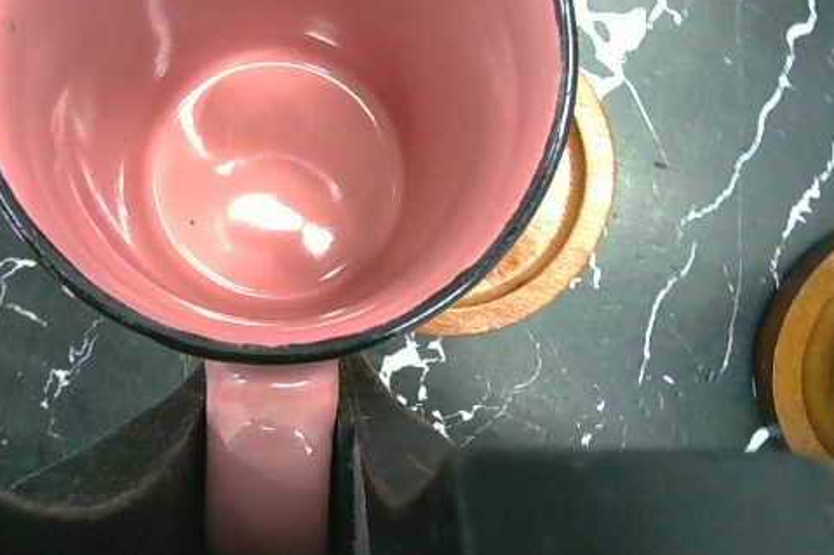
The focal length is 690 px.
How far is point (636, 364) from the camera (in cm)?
24.6
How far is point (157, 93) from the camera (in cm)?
13.3
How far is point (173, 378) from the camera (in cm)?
25.5
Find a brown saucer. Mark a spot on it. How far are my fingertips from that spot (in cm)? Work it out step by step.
Where the fingertips would meet: pixel (282, 355), depth ≈ 14.9 cm
Brown saucer: pixel (556, 244), depth ≈ 23.3 cm
Forward = object depth − fingertip depth = 23.3 − 14.9 = 8.4 cm
Right of the fingertips ≈ 8.9 cm
Down from the fingertips ≈ -2.8 cm
Straight-line distance = √(forward² + right² + down²) = √(8.4² + 8.9² + (-2.8)²) = 12.6 cm
